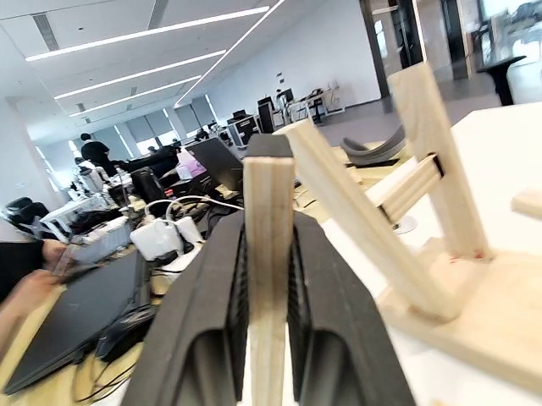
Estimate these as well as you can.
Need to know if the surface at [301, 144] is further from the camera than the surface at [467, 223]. no
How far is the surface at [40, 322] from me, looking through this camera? Close to 575 mm.
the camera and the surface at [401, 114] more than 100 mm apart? yes
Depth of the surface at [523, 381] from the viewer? Approximately 183 mm.
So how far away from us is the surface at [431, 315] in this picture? Roughly 238 mm from the viewpoint.
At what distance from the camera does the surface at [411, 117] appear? Roughly 237 mm.
